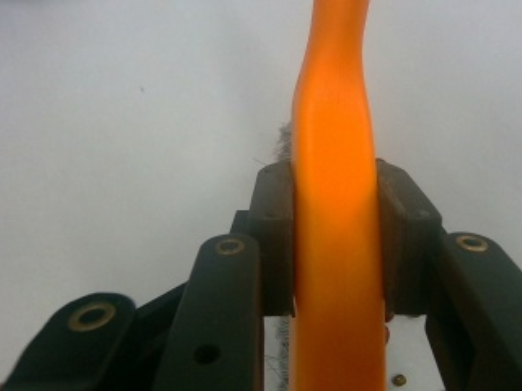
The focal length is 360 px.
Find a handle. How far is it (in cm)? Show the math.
Pixel: (336, 123)
Edge pixels: (296, 195), (377, 195)
Apparent span = 377 − 296 = 81 px
True span ≈ 2.0 cm
Distance from the camera = focal length × true span ÷ apparent span = 360 × 2.0 ÷ 81 = 8.9 cm
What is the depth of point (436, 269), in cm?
7.5
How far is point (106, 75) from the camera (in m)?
0.212
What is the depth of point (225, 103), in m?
0.200
